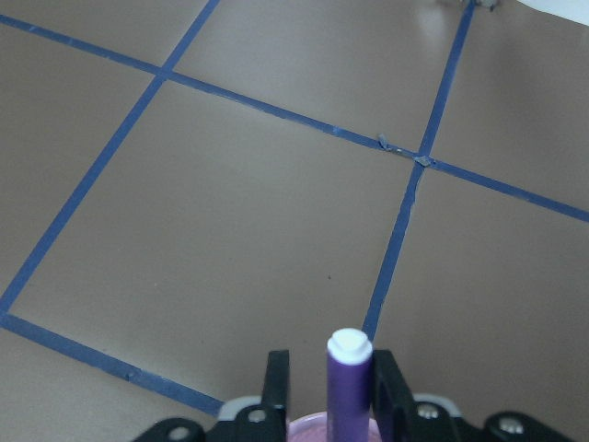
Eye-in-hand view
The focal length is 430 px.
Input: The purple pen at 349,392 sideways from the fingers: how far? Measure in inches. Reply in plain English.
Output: The off-center distance of the purple pen at 349,392 from the gripper centerline is 0.2 inches to the right.
